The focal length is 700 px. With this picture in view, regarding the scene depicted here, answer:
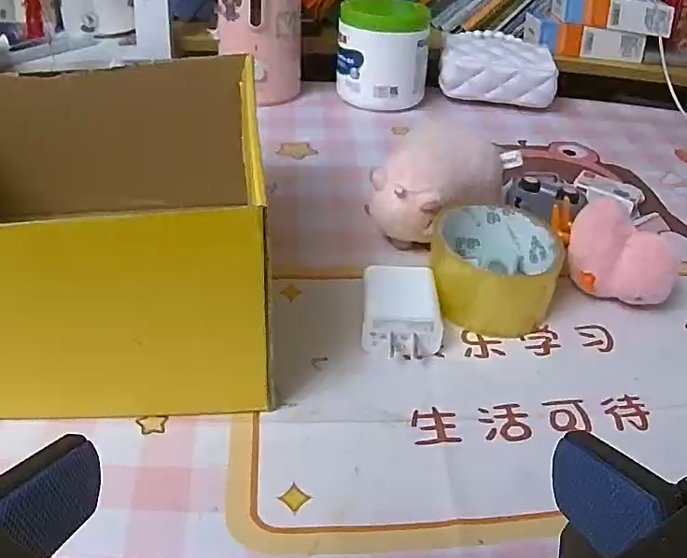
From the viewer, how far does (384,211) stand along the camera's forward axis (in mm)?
448

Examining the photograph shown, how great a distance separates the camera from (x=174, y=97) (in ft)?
1.515

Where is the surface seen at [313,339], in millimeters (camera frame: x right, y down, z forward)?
(-17, 34, 395)

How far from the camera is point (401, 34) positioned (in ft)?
2.082

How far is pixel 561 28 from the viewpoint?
749 mm

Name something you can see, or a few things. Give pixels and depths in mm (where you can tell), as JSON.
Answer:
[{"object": "white jar", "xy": [384, 54], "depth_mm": 643}, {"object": "open yellow cardboard box", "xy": [29, 309], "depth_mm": 291}, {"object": "yellow tape roll", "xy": [496, 272]}, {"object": "white charger", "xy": [399, 313], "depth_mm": 375}, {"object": "pink bottle", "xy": [259, 20], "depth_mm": 627}, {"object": "white purse", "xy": [497, 71], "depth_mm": 680}]

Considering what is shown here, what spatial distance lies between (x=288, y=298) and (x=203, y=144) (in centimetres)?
14.1

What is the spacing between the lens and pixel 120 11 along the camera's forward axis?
33.53 inches

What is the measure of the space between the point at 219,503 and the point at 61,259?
0.128 metres

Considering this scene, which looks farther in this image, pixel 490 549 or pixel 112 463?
pixel 112 463

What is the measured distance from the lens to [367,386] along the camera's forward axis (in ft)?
1.195

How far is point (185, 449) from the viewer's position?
32.2 cm

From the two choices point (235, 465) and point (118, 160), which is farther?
point (118, 160)

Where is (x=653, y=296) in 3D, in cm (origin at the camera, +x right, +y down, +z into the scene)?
(19.8, 1.1, 41.3)

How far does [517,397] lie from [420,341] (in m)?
0.062

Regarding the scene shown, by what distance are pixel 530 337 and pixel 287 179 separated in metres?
0.243

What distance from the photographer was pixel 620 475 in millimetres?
109
